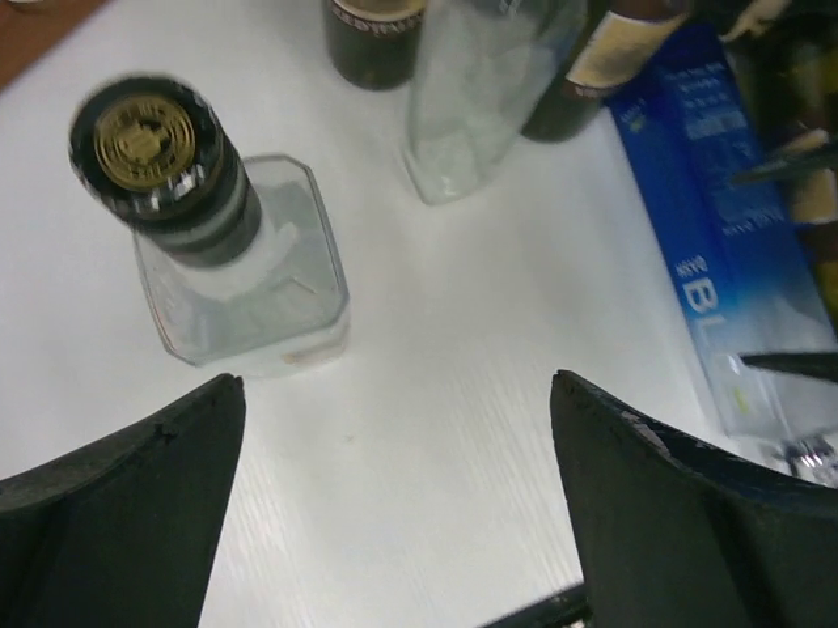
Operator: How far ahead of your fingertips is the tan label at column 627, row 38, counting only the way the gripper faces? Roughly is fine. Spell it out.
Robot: Twenty-one centimetres.
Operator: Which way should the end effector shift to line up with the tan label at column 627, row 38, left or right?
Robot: Right.
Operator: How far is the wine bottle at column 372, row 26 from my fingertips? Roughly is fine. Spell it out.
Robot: Twenty-six centimetres.
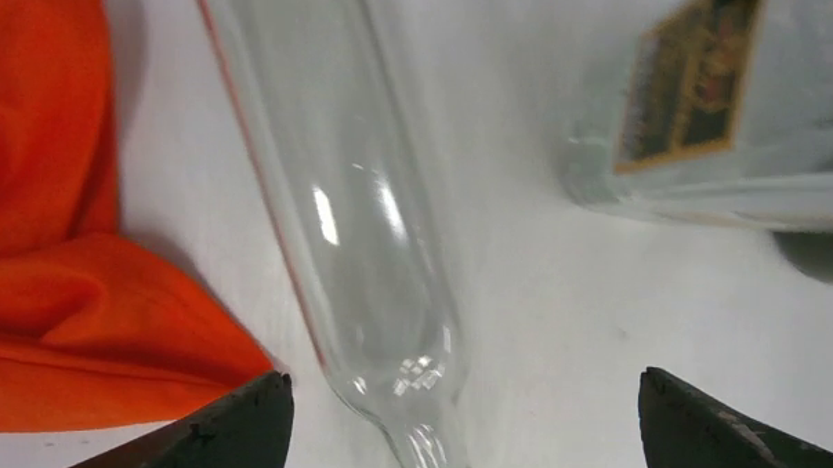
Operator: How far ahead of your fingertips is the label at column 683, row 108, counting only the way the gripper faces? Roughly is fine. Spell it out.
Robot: Six centimetres.
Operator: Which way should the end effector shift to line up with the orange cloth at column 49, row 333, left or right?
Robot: Left.
